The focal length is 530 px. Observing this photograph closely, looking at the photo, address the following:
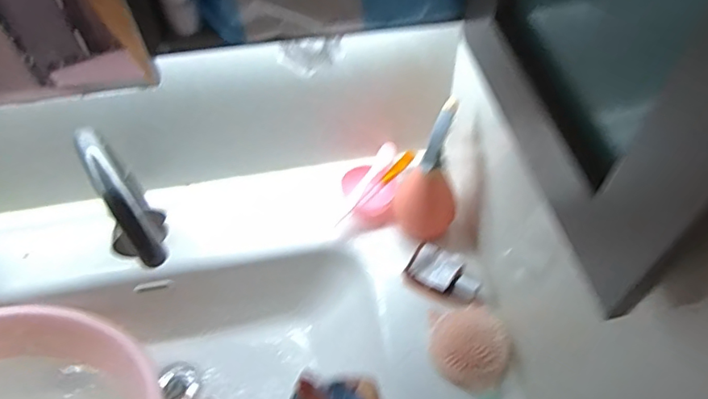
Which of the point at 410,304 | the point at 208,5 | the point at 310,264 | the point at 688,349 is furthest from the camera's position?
the point at 310,264

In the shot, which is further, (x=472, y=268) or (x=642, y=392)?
(x=472, y=268)

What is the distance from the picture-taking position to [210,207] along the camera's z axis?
76.3 centimetres

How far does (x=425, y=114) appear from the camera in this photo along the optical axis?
714 millimetres

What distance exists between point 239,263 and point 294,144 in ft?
0.62

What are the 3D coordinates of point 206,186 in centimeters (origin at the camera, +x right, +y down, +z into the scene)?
(-21.4, -1.8, 78.0)

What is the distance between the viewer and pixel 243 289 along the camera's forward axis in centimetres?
75.7

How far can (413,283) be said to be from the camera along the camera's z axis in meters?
0.68

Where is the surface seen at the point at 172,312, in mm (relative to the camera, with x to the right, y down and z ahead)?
(-259, 164, 756)

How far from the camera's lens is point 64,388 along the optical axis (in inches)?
28.37

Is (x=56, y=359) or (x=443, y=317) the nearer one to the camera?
(x=443, y=317)

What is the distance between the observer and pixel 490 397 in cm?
58.7

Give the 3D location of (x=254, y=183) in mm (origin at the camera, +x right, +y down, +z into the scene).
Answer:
(-144, -21, 773)

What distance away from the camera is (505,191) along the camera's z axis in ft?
2.17

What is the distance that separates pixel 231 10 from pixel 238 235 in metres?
0.36

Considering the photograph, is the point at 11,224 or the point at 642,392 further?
the point at 11,224

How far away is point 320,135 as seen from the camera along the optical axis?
76.0cm

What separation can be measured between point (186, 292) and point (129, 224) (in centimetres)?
27.2

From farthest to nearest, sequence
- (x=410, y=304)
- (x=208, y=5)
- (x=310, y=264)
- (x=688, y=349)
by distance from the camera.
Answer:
(x=310, y=264) → (x=410, y=304) → (x=688, y=349) → (x=208, y=5)

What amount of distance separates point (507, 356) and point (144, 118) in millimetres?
537

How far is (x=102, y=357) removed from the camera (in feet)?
2.44

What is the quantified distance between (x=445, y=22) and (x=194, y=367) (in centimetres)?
57.4

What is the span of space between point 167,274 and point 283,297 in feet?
0.54
